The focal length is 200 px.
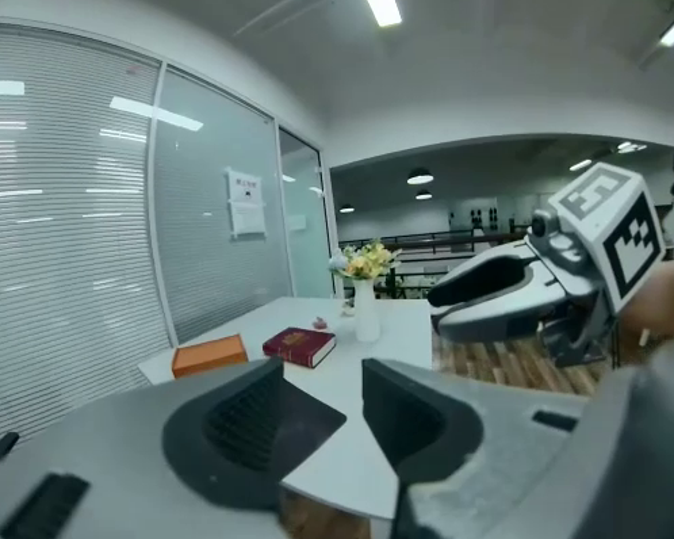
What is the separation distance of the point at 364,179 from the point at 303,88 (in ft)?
8.95

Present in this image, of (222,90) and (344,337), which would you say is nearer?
(344,337)

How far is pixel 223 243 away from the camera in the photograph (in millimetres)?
1234

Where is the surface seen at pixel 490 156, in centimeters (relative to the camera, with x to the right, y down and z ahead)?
(320.9, -229.7, 331.3)

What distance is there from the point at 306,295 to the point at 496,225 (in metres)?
4.06

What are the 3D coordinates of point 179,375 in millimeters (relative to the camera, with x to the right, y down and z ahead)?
(-479, 334, 494)

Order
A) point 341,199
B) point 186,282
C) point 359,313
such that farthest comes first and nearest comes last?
point 341,199
point 186,282
point 359,313

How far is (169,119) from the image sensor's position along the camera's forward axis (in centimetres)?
80.1

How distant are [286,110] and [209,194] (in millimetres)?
1491

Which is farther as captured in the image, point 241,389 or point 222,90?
point 222,90

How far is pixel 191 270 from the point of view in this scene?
1.03 meters

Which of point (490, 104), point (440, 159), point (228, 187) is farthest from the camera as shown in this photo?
point (440, 159)

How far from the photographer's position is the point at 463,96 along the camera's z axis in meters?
1.75

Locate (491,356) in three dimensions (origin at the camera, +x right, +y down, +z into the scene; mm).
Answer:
(1342, 770, 1472)

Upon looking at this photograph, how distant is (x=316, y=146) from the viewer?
2.40m

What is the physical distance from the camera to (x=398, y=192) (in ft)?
14.24

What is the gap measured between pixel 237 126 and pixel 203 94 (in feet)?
1.17

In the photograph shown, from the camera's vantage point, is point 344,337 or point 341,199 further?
point 341,199

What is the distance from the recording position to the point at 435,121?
77.70 inches

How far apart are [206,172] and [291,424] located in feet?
4.57

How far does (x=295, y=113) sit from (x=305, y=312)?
228.1cm

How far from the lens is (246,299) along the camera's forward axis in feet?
4.62

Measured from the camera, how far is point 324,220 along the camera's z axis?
8.649ft
